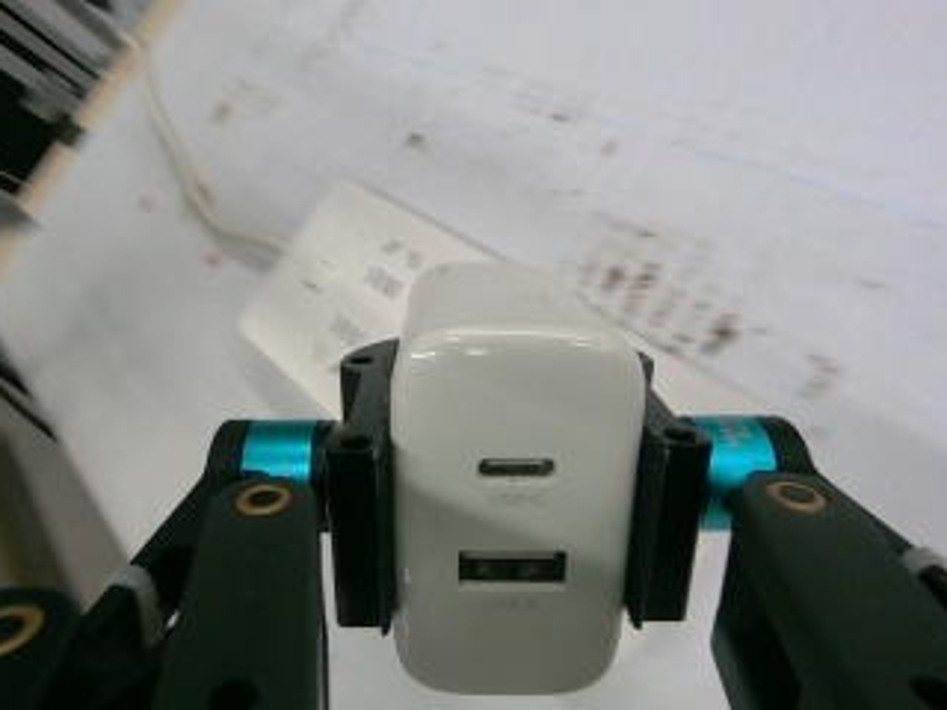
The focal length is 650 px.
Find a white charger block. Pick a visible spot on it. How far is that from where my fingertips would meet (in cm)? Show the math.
Where the fingertips would meet: pixel (473, 391), depth ≈ 11.2 cm
White charger block: pixel (516, 489), depth ≈ 8.1 cm
Forward = object depth − fingertip depth = 8.1 − 11.2 = -3.1 cm
Right of the fingertips ≈ 0.3 cm
Down from the fingertips ≈ 1.0 cm
Straight-line distance = √(forward² + right² + down²) = √((-3.1)² + 0.3² + 1.0²) = 3.3 cm
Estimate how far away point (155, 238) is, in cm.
40.7
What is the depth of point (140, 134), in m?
0.461
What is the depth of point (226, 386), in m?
0.331
